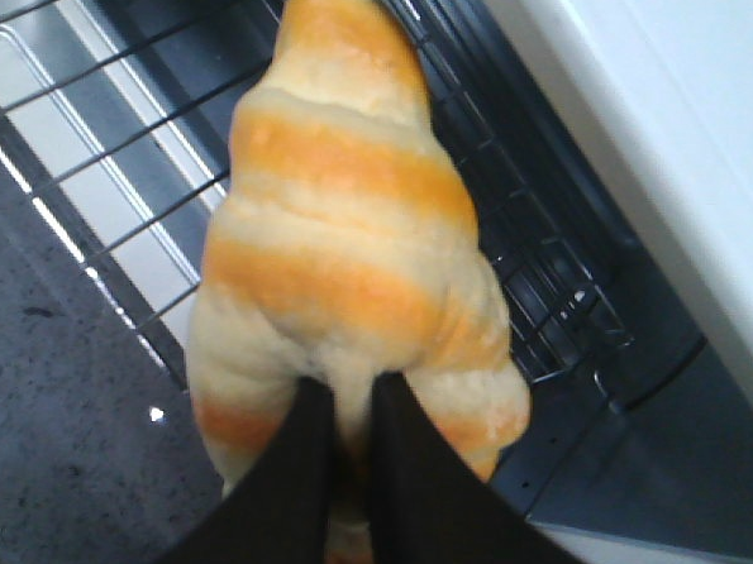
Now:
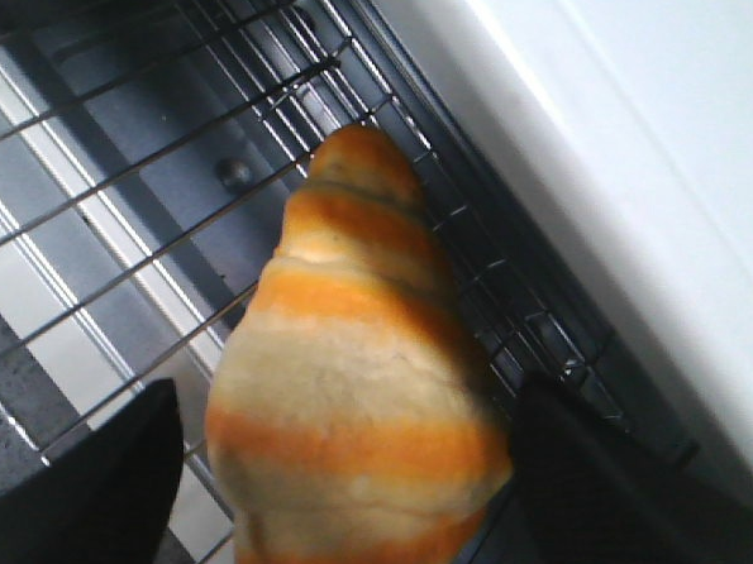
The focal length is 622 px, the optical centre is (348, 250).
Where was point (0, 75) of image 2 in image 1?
[85, 16]
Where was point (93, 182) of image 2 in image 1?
[163, 113]
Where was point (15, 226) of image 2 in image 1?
[100, 150]
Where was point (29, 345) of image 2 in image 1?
[113, 252]
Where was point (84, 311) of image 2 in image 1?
[158, 225]
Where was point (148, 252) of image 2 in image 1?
[211, 176]
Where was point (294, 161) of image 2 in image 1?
hidden
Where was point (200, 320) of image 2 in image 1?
hidden
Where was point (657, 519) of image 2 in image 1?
on the gripper
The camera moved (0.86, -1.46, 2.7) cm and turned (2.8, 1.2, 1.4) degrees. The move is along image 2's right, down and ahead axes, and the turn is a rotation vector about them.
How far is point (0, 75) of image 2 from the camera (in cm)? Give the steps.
Same point in image 1: (85, 16)
Lens distortion: small
Without the rotation = (85, 16) rotated by (-2.8, -1.2, -1.4) degrees = (69, 55)
Shift in x = 69 - 0 = 69 px
Pixels from centre = 69 - 348 = -279 px
Depth = (focal length * move right - pixels from centre * move ahead) / shift = (622 * 0.86 - (-279) * 2.7) / 69 = (534.92 - (-753.3)) / 69 = 1288.22 / 69 = 18.7 cm
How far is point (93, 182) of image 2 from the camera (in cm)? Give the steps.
Same point in image 1: (163, 113)
Lens distortion: small
Without the rotation = (163, 113) rotated by (-2.8, -1.2, -1.4) degrees = (148, 148)
Shift in x = 148 - 93 = 55 px
Pixels from centre = 148 - 348 = -200 px
Depth = (focal length * move right - pixels from centre * move ahead) / shift = (622 * 0.86 - (-200) * 2.7) / 55 = (534.92 - (-540)) / 55 = 1074.92 / 55 = 19.5 cm
